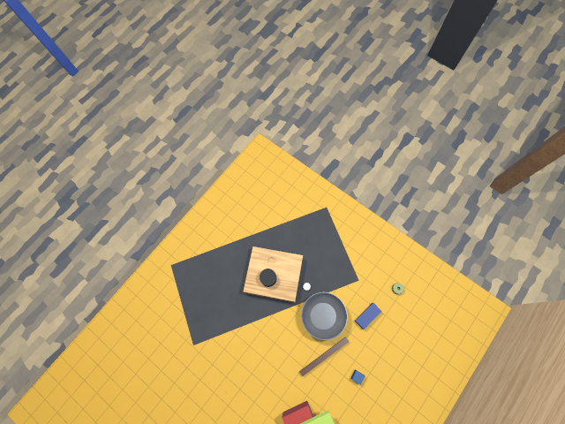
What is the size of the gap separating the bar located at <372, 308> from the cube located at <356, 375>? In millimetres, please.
113
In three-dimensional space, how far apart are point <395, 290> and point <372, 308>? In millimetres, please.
90
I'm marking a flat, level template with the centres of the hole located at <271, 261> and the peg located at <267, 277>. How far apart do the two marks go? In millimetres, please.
53
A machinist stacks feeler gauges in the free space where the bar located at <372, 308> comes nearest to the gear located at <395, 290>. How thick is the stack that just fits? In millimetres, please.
70
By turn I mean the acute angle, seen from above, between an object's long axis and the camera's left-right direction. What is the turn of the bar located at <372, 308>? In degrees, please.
43
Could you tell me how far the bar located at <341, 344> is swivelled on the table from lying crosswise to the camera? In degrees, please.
34
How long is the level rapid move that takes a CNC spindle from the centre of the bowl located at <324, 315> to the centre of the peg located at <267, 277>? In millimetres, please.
194
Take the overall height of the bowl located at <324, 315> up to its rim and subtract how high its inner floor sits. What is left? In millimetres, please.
44
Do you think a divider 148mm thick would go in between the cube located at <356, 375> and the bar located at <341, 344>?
no
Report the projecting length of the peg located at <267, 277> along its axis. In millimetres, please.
35
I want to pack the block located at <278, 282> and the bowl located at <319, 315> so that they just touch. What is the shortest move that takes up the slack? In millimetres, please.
27
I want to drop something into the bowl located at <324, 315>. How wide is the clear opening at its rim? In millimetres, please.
128
